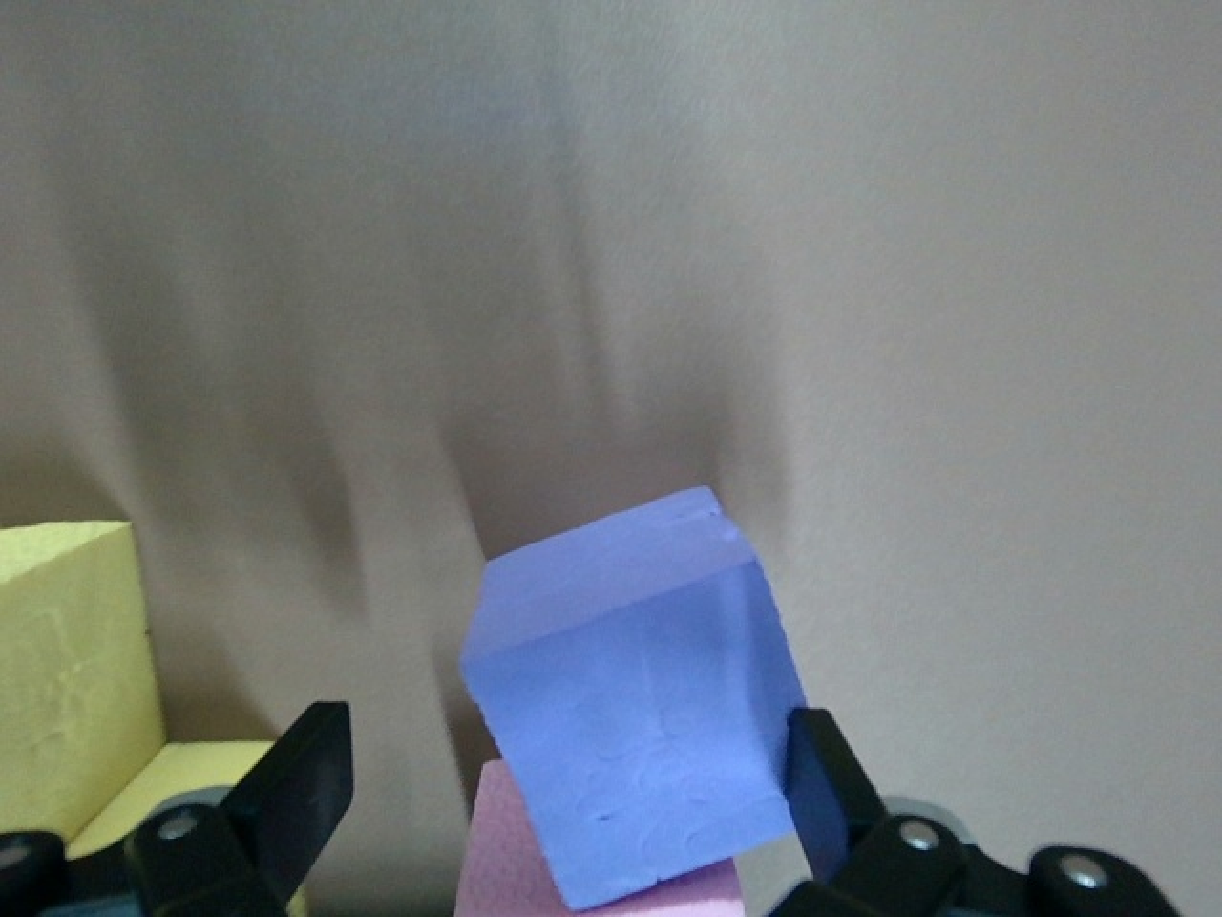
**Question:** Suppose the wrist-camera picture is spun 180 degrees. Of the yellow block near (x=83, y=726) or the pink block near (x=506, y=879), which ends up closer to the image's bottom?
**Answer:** the yellow block

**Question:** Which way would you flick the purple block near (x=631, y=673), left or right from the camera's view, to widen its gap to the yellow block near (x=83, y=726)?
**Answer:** right

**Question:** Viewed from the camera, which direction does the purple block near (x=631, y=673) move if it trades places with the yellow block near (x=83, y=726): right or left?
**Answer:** left

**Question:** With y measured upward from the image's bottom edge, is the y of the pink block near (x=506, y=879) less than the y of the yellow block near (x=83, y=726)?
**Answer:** yes

